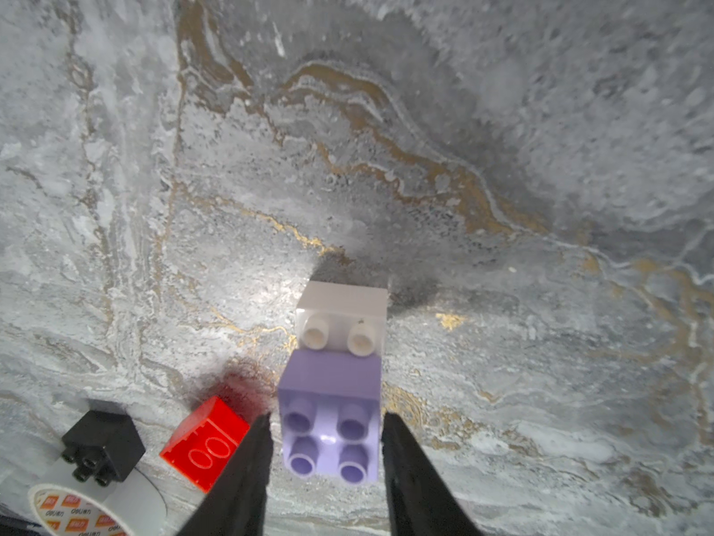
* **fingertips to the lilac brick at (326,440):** 8 mm
